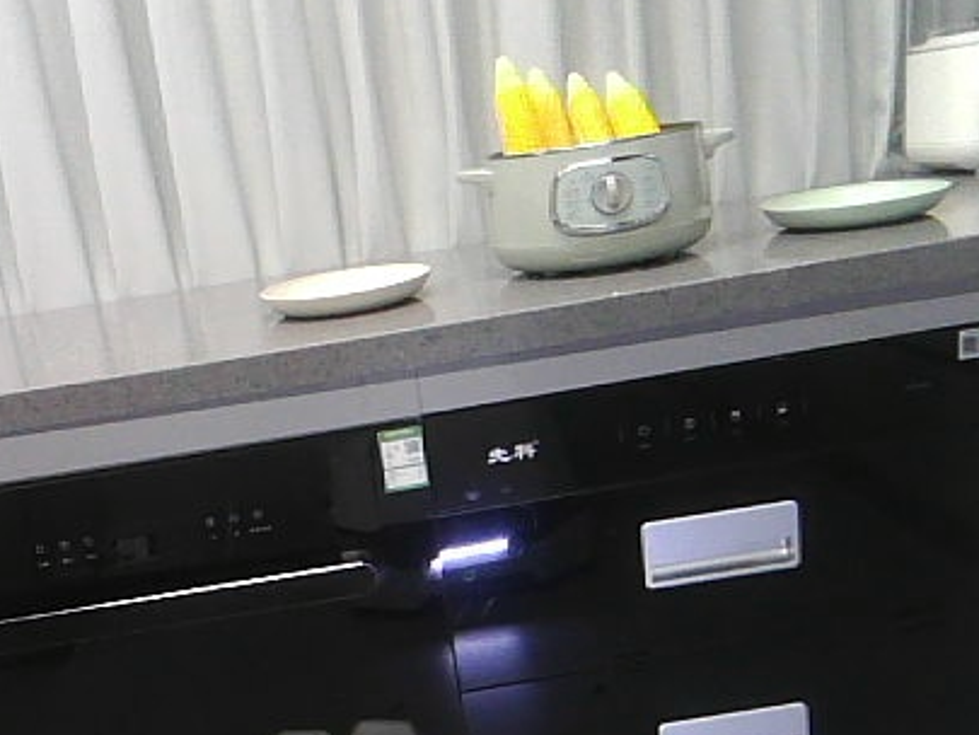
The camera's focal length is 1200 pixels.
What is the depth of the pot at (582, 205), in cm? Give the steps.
Actual size ≈ 23.5 cm
Endpoints: (488, 223), (707, 183)
Size in pixels = √((707 - 488)² + (223 - 183)²) = 223 px
Depth = focal length · actual size / size in pixels = 1200 · 23.5 / 223 = 126.5 cm
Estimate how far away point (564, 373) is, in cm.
120.3
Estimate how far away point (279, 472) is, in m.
1.186
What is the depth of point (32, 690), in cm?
124.8
